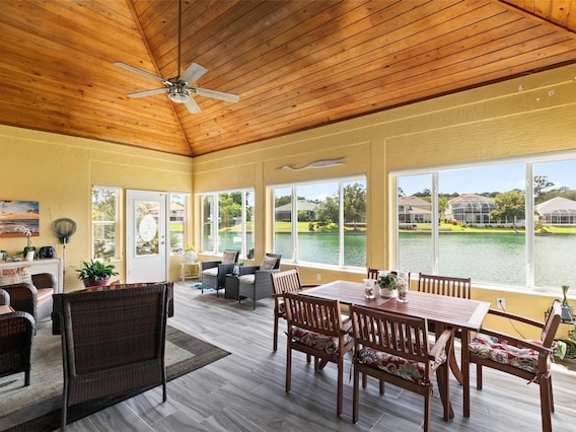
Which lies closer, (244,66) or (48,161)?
(244,66)

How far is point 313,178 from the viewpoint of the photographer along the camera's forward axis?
17.6 feet

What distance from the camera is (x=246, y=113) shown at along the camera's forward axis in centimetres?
556

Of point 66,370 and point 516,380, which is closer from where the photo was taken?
point 66,370

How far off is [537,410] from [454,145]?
2969mm

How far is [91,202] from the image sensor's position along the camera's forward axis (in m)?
6.04

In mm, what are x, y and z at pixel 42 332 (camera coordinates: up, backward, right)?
(-1524, -3887, -3220)

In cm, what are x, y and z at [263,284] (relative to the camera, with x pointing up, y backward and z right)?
(-120, -504, -42)

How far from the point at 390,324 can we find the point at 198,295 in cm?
472

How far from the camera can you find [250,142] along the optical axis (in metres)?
6.39

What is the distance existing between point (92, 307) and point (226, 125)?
15.6 ft

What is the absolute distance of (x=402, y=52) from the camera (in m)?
3.50

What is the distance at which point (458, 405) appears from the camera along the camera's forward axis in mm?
2289

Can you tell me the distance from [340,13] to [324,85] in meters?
1.11

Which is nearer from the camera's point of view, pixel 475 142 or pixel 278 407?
pixel 278 407

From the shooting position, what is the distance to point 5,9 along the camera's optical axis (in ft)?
12.8

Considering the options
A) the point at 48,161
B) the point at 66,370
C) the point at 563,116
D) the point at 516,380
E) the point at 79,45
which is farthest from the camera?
the point at 48,161

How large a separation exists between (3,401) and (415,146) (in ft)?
17.0

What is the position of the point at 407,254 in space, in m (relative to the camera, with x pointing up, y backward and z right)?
(-0.58, -4.32, 1.83)

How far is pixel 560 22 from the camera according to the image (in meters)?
2.59

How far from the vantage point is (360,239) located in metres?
4.90

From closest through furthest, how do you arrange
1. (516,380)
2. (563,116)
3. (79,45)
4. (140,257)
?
(516,380)
(563,116)
(79,45)
(140,257)

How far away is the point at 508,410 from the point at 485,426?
13.9 inches
